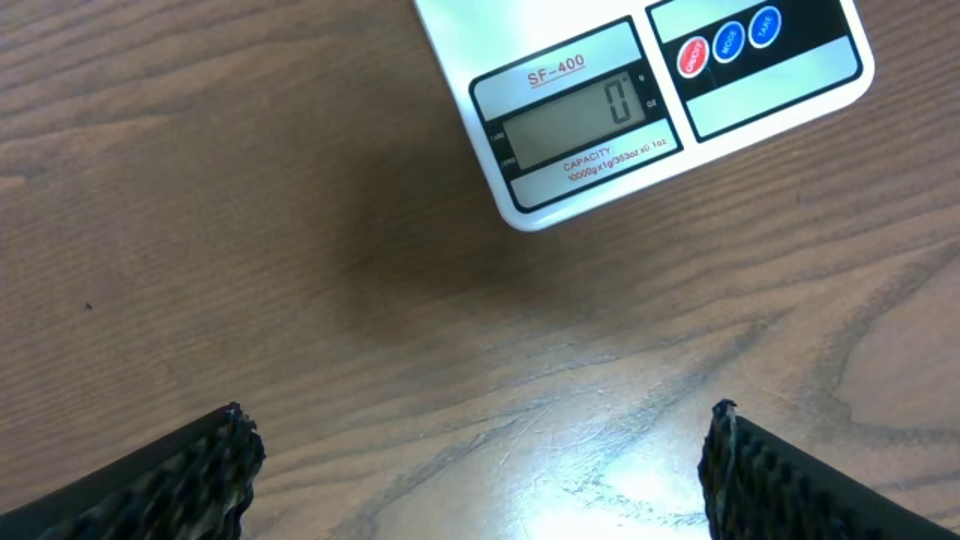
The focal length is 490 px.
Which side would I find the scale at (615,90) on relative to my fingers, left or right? That's right.
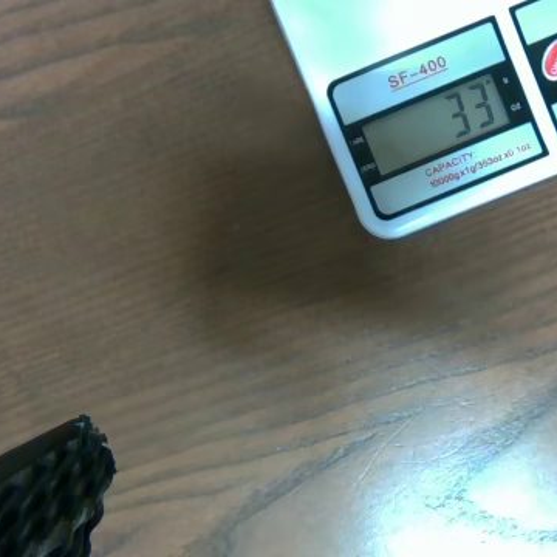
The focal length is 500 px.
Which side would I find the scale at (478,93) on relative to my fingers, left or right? That's right.
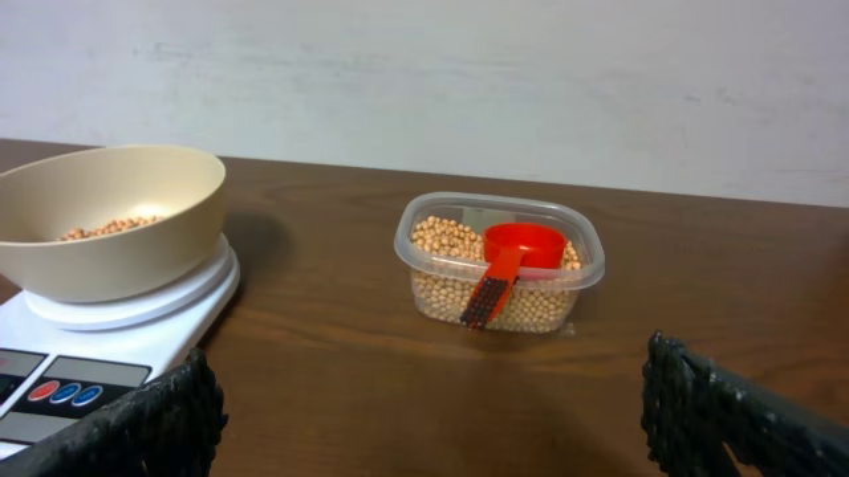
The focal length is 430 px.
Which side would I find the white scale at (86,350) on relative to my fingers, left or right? That's left.
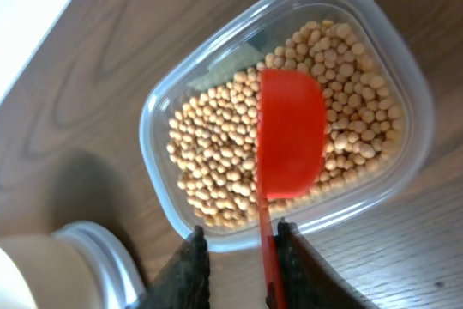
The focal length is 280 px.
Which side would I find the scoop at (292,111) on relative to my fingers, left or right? That's right.
